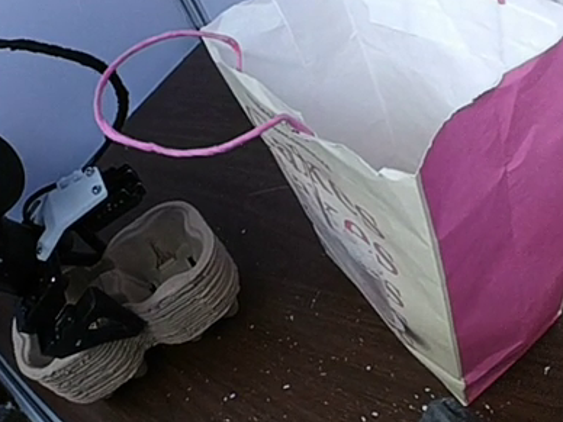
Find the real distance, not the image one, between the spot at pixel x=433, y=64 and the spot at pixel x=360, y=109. 0.099 meters.
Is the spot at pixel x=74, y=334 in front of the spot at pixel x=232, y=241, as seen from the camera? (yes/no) Yes.
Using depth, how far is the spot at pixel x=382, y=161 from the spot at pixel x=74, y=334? 0.296 meters.
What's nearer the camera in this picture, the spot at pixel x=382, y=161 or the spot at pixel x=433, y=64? The spot at pixel x=433, y=64.
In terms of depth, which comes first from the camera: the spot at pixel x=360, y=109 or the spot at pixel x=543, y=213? The spot at pixel x=543, y=213.
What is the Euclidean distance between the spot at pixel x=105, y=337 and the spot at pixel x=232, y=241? 0.204 meters.
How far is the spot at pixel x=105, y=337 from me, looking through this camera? 0.376 meters.
